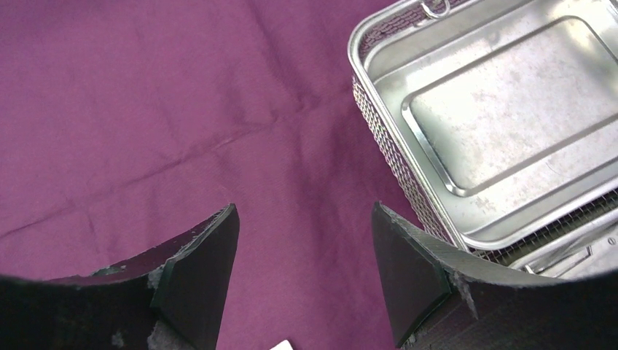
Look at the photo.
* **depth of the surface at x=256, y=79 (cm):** 27.6
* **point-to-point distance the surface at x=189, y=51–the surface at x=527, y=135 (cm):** 29.5
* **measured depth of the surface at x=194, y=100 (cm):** 27.6
